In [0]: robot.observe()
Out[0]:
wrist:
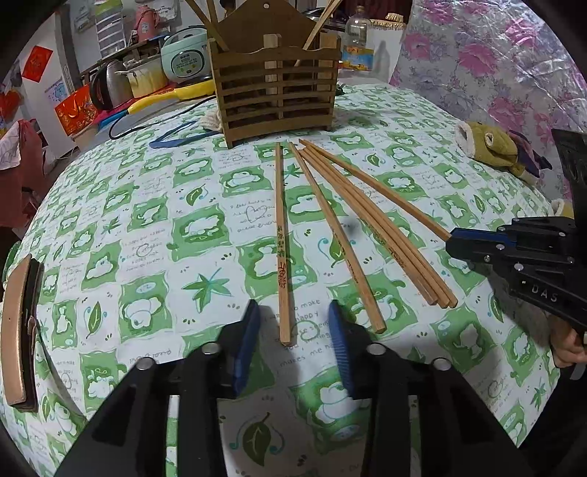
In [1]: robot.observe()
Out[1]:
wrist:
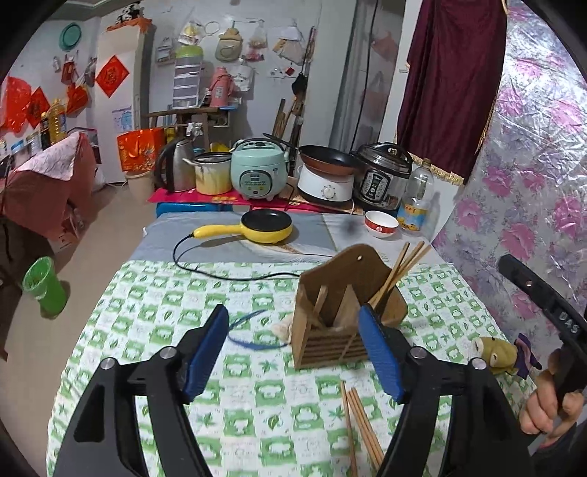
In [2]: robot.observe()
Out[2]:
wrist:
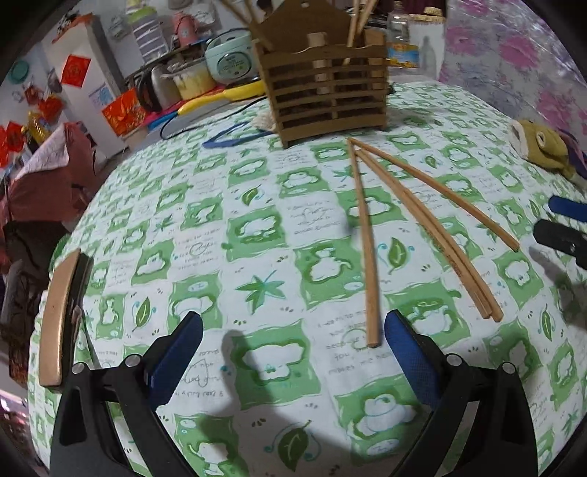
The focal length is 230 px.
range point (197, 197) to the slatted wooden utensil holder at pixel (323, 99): 7 in
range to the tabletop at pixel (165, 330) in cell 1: 13 in
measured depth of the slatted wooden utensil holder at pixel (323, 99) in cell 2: 8 in
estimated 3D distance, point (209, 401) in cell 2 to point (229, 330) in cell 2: 2 in
